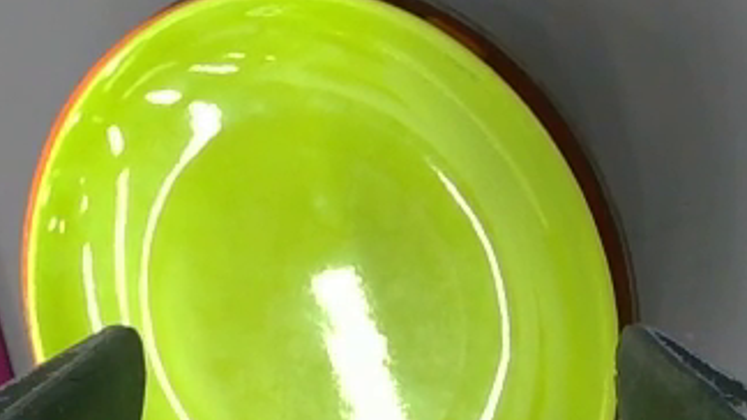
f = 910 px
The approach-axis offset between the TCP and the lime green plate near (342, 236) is 5.5cm.
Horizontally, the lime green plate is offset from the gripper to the left.
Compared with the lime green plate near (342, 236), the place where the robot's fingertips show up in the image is lower.
